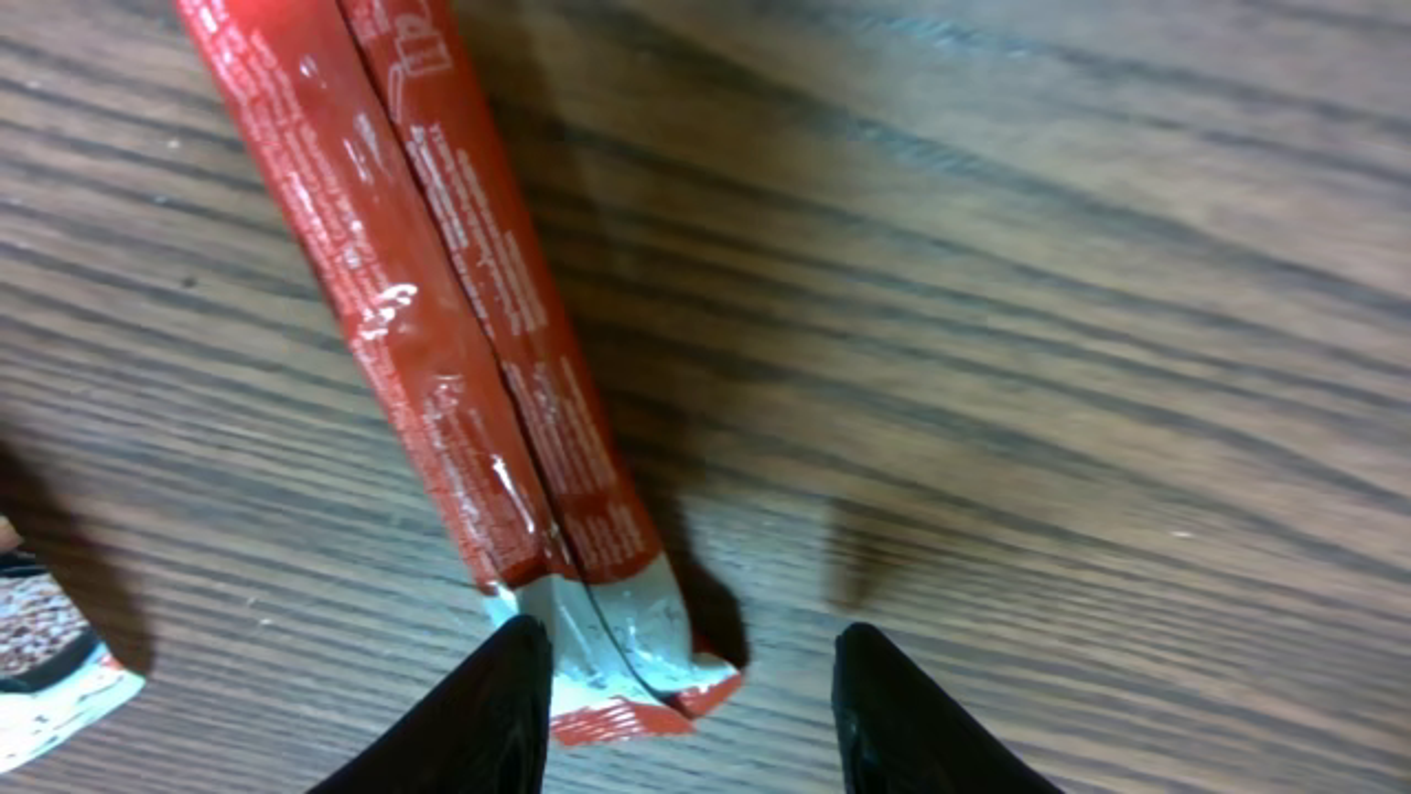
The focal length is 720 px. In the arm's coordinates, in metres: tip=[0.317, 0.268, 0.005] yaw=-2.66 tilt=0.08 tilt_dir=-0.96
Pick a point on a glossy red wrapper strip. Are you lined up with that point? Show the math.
Glossy red wrapper strip: pixel (444, 298)
Spot straight below the gripper: (697, 633)
Error right in the picture ≈ -0.028 m
Error up in the picture ≈ 0.047 m
Picture right, in the arm's axes = (cos(yaw), sin(yaw)) = (cos(-2.66), sin(-2.66)) = (-0.886, -0.463)
Picture up, in the arm's axes = (-sin(yaw), cos(yaw)) = (0.463, -0.886)
Move = error right × picture right + error up × picture up = -0.028 × (-0.886, -0.463) + 0.047 × (0.463, -0.886) = (0.047, -0.029) m
Goal = tip + move = (0.317, 0.268) + (0.047, -0.029) = (0.364, 0.239) m
Length of the move = √(0.047² + (-0.029)²) = 0.055 m
Lined up (within 0.02 m)? 0.055 ≥ 0.02, so no
